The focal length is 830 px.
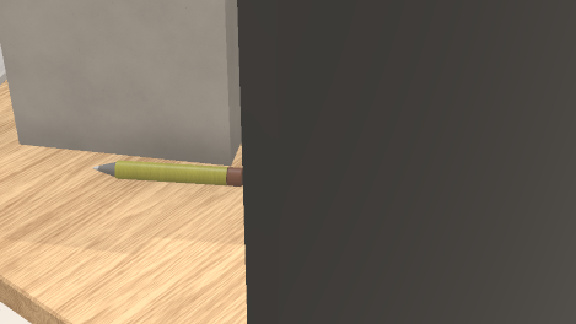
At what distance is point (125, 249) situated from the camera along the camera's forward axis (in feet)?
2.110

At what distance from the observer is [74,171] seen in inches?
28.80

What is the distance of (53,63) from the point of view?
2.338ft

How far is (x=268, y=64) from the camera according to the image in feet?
1.090

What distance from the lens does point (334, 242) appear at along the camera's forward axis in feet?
1.397

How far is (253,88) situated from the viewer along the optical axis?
34.4 cm

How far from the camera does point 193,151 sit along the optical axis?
737 mm
